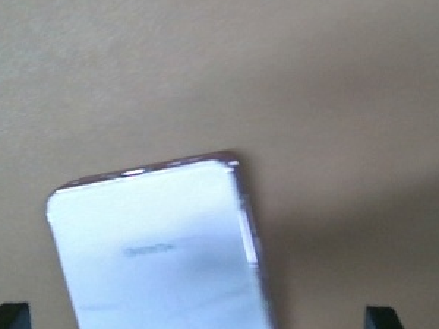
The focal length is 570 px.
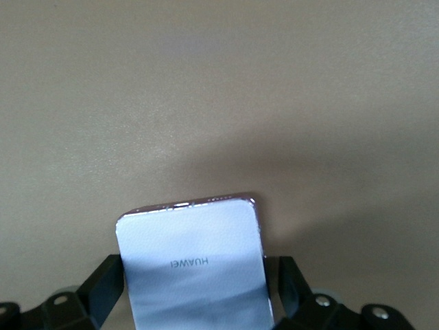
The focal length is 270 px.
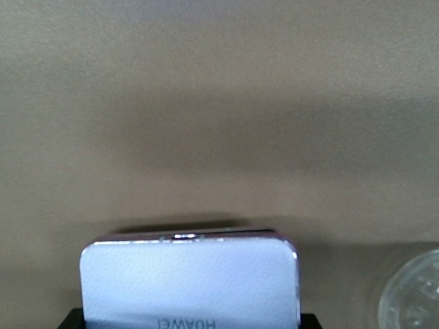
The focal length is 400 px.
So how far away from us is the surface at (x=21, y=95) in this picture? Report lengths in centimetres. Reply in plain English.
The depth of the surface at (x=21, y=95) is 14.6cm.

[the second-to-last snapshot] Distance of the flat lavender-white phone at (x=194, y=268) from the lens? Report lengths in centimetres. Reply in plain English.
The camera depth at the flat lavender-white phone at (x=194, y=268) is 13.7cm.

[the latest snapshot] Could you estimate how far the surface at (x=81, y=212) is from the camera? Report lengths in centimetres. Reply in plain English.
The estimated depth of the surface at (x=81, y=212) from the camera is 15.7cm.

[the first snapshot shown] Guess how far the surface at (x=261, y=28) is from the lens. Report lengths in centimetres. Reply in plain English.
The distance from the camera to the surface at (x=261, y=28) is 21.1cm.

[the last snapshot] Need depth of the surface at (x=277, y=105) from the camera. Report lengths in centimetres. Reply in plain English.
The z-distance from the camera to the surface at (x=277, y=105) is 15.1cm.

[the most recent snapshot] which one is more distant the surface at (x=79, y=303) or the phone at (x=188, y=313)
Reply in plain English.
From the camera's viewpoint, the farther of the surface at (x=79, y=303) and the phone at (x=188, y=313) is the surface at (x=79, y=303).

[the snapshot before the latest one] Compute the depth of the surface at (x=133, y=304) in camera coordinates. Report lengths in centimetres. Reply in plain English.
The z-distance from the camera to the surface at (x=133, y=304) is 13.9cm.

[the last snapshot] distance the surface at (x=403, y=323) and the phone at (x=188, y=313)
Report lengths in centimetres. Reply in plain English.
distance from the surface at (x=403, y=323) to the phone at (x=188, y=313) is roughly 10.7cm

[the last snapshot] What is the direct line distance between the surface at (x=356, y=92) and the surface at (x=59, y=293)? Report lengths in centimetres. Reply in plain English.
A string stretched from the surface at (x=356, y=92) to the surface at (x=59, y=293) would measure 14.5cm.

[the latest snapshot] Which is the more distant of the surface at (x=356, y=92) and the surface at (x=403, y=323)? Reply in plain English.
Between the surface at (x=356, y=92) and the surface at (x=403, y=323), the more distant from the lens is the surface at (x=403, y=323).

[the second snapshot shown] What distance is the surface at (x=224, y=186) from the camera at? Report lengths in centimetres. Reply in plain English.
The surface at (x=224, y=186) is at a depth of 15.1cm.

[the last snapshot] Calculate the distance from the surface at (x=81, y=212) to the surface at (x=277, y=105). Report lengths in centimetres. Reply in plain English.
The surface at (x=277, y=105) lies at a distance from the surface at (x=81, y=212) of about 8.7cm.

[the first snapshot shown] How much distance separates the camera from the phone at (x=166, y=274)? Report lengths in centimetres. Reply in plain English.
Looking through the camera, the phone at (x=166, y=274) is about 21.7cm away.

